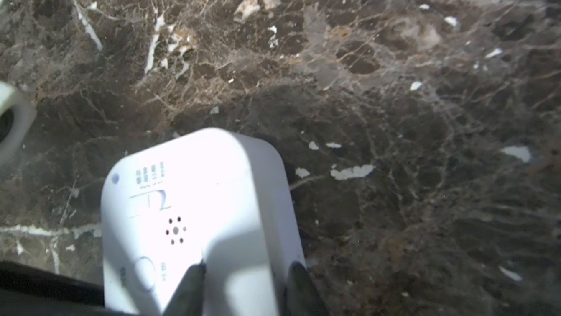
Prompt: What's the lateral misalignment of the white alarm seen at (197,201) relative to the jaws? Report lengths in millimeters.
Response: I'd say 17 mm to the left.

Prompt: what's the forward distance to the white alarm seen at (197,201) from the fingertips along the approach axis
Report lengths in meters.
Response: Around 0.017 m to go.

